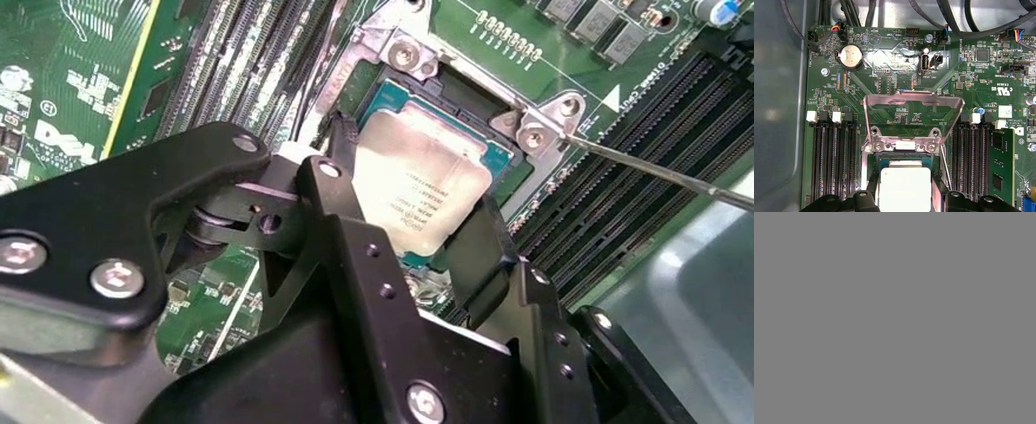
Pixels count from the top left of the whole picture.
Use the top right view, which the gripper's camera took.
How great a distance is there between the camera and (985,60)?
0.166 metres

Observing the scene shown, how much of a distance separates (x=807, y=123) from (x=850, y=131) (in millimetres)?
39

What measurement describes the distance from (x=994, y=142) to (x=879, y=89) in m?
0.112

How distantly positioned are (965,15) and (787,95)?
0.595ft

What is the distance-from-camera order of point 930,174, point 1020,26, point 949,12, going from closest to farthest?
point 949,12
point 930,174
point 1020,26

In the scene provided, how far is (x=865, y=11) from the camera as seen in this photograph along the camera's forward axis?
0.182 m

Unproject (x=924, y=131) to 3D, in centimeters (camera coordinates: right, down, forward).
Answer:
(2.8, 2.1, 16.2)

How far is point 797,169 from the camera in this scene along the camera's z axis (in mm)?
150

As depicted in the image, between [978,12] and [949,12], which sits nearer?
[949,12]

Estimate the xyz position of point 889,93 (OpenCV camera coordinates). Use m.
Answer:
(-0.005, -0.014, 0.162)

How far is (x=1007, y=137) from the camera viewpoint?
13.6cm

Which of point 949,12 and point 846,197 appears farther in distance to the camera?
point 846,197

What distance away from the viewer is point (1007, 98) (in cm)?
16.5

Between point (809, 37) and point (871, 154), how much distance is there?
0.118 metres

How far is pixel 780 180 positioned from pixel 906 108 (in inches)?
4.52

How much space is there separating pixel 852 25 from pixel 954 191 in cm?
16.8

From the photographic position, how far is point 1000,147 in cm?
14.3

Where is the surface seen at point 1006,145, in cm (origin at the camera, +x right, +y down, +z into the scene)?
(8.9, 2.9, 13.7)

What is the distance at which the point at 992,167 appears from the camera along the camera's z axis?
15.2 cm

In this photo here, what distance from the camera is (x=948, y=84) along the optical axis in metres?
0.164

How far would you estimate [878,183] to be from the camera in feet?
0.467

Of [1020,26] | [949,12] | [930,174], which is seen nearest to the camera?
[949,12]

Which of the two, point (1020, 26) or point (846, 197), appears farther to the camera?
point (1020, 26)
